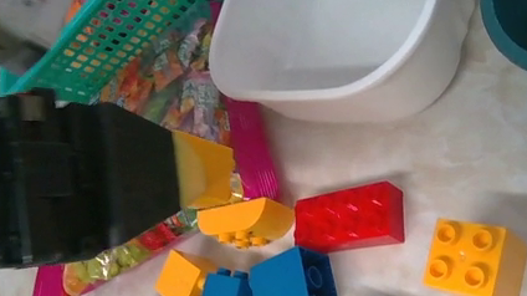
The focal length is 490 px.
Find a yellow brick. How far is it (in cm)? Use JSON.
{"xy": [476, 259], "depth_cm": 20.8}
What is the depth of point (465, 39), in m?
0.287
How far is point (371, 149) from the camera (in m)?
0.306
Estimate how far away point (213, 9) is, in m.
0.421
